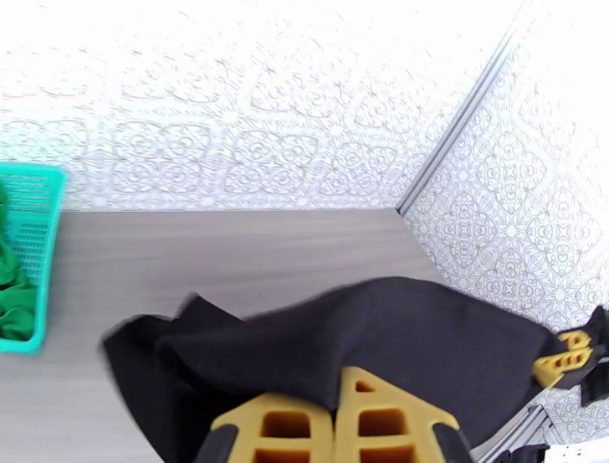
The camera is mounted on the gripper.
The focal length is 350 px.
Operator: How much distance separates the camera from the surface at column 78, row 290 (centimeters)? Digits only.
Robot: 49.3
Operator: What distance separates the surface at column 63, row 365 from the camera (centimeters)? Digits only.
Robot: 39.4
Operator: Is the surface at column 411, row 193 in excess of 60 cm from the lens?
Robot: Yep
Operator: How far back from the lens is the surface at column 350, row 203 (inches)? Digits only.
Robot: 38.7
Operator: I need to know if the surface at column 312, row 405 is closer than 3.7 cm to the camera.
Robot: Nope
